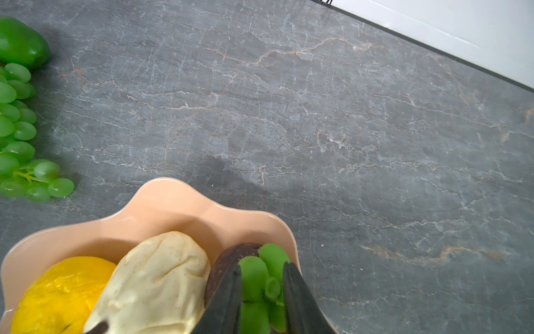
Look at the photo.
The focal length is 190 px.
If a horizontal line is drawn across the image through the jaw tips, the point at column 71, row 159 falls above it.
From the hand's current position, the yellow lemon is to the left.
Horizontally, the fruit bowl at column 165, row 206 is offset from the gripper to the left.
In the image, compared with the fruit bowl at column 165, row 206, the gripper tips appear lower.
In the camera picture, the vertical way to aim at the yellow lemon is down.
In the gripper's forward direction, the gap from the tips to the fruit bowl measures 62 millimeters.
